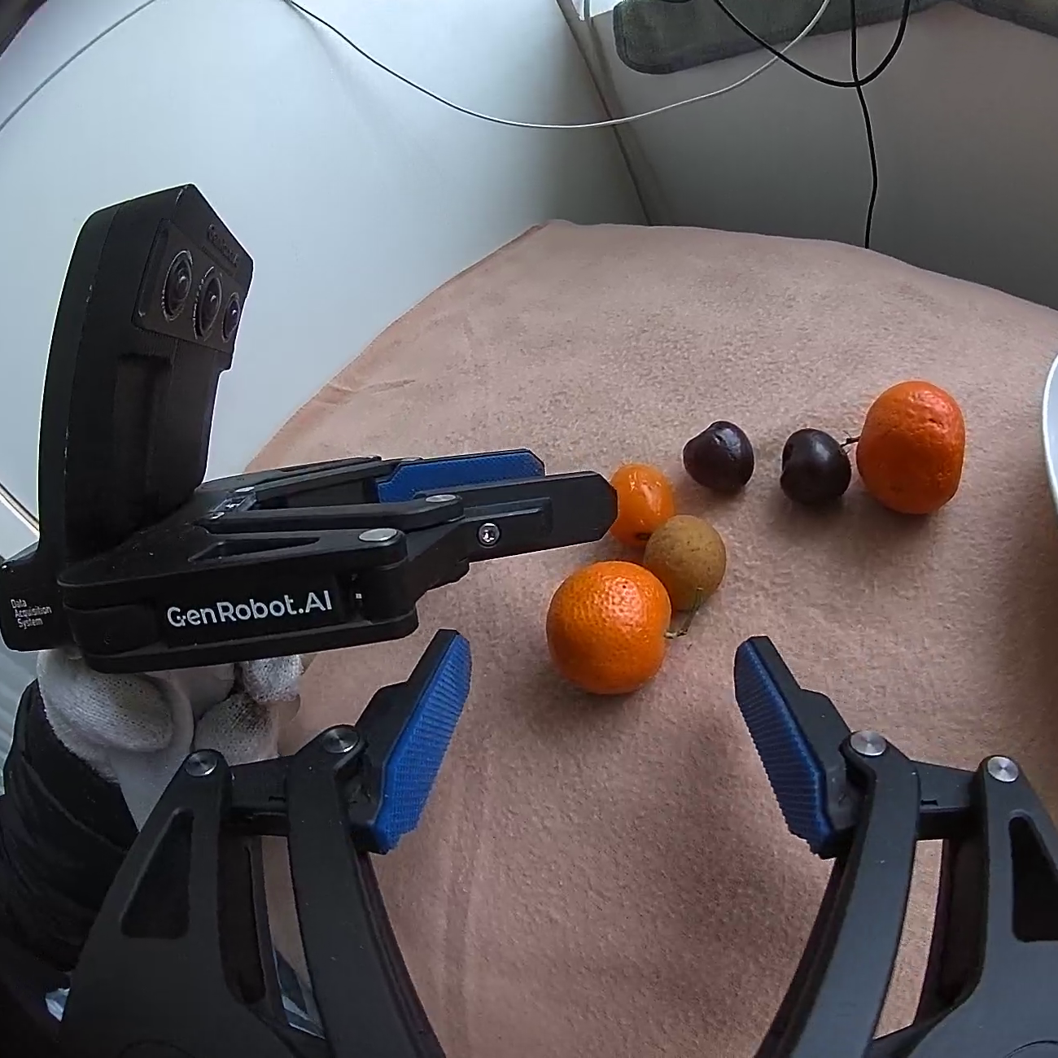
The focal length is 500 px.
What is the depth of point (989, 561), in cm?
12.0
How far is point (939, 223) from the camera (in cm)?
27.2
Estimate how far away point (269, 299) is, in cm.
27.7
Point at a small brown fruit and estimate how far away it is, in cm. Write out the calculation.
Position in the image: (686, 553)
Endpoints: (660, 527), (714, 592)
Size in the image = √((714 − 660)² + (592 − 527)²) = 85 px
Actual size ≈ 2.5 cm
Depth = focal length × actual size / size in the image = 500 × 2.5 / 85 = 14.7 cm
